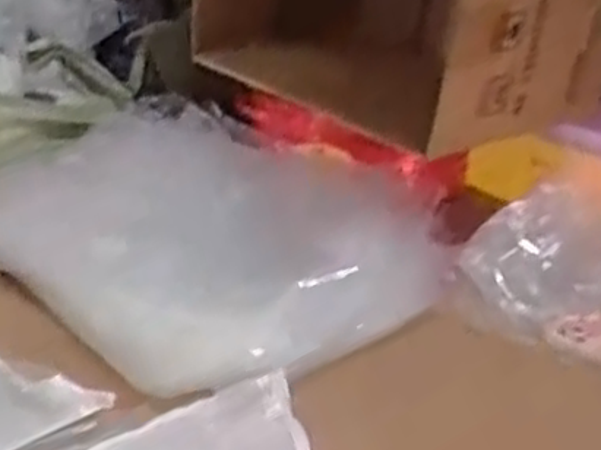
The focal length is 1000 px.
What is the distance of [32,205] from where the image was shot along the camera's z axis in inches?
37.74

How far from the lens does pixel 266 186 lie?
3.363 ft

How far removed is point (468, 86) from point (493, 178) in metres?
0.31

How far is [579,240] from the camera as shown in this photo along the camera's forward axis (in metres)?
0.97

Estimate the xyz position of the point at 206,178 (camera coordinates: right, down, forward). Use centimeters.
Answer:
(-9.7, -4.7, 103.3)

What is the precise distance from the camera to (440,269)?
0.95 meters

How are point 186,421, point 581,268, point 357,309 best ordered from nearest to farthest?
point 186,421 → point 357,309 → point 581,268

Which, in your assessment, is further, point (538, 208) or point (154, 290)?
point (538, 208)

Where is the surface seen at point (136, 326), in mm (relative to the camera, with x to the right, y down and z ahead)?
(-142, 88, 857)

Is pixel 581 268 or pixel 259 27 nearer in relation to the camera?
pixel 581 268

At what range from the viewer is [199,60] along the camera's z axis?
3.757ft

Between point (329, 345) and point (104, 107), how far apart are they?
0.49 meters

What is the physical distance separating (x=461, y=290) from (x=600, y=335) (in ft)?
0.42

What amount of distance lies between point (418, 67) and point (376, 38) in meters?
0.06

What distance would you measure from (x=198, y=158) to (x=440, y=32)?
0.959 feet

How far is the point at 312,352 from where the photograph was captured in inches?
32.39

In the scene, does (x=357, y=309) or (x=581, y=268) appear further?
(x=581, y=268)

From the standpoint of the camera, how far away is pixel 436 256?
965 millimetres

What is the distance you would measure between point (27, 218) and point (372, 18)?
381 millimetres

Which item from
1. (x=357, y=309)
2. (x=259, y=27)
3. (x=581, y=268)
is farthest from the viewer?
(x=259, y=27)

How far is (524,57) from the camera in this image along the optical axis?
36.87 inches

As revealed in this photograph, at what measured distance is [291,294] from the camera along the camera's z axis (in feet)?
2.89

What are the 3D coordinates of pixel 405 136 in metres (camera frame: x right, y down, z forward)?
(0.098, -0.083, 0.964)
